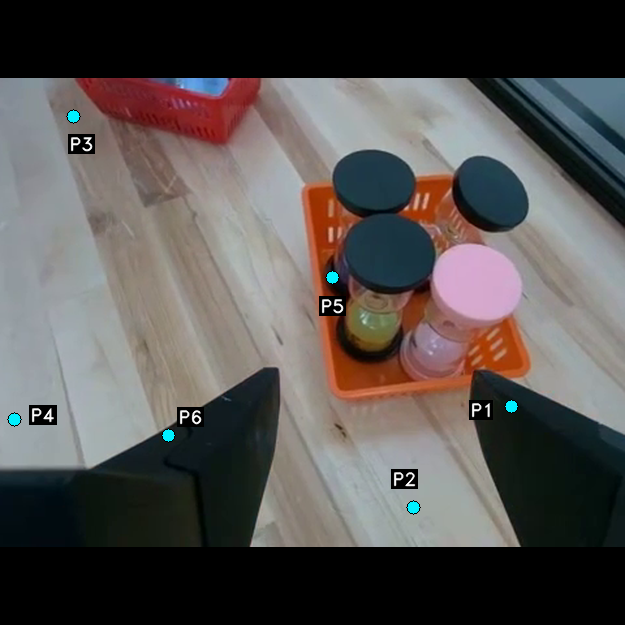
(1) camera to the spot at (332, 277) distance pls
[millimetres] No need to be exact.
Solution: 306mm
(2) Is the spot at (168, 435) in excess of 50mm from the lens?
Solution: yes
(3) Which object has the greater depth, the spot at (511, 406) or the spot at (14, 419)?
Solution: the spot at (14, 419)
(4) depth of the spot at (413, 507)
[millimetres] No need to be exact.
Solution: 246mm
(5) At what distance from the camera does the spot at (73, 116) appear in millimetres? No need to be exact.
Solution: 410mm
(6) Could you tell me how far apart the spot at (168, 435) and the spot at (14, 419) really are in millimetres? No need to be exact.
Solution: 261mm
